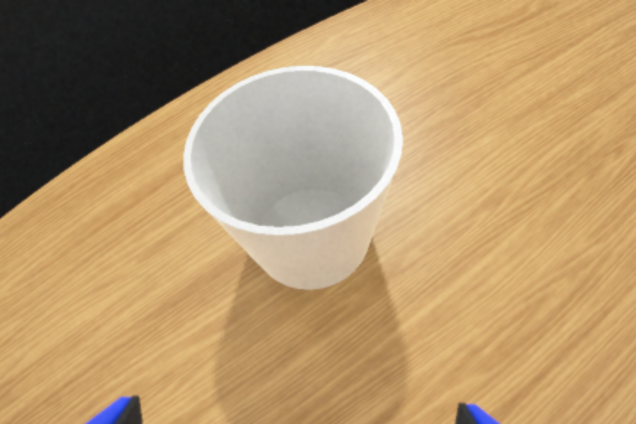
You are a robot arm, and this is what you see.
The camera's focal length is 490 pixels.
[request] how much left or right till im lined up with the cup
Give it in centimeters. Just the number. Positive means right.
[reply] -0.2
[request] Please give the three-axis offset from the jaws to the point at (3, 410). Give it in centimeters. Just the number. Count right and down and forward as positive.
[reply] [-17.3, +6.6, +9.6]
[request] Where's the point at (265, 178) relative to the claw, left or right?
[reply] left
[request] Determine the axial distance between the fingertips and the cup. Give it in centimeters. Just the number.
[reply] 14.9
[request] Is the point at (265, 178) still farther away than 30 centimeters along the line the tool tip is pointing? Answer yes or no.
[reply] no
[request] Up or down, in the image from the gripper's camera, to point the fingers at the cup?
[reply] up
